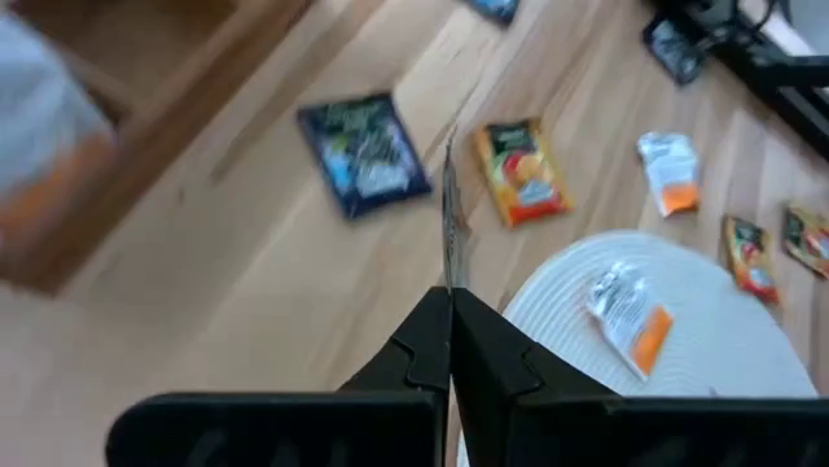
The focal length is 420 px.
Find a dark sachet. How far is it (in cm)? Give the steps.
Position in the image: (352, 129)
Edges: (341, 101), (386, 203)
Size in pixels = √((386 - 341)² + (203 - 101)²) = 111 px
Physical size ≈ 7.2 cm
Distance = focal length · physical size / size in pixels = 420 · 7.2 / 111 = 27.2 cm
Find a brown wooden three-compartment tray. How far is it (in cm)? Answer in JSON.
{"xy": [162, 56], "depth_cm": 22.3}
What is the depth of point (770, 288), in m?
0.39
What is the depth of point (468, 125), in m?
0.30
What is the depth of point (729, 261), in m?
0.38
